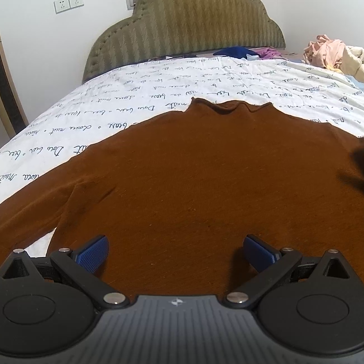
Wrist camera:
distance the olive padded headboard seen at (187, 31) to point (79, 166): 1.423 metres
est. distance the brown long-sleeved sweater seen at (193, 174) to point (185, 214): 0.058 metres
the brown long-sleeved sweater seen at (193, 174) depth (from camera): 0.232 metres
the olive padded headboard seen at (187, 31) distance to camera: 1.209 metres
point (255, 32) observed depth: 1.527 metres
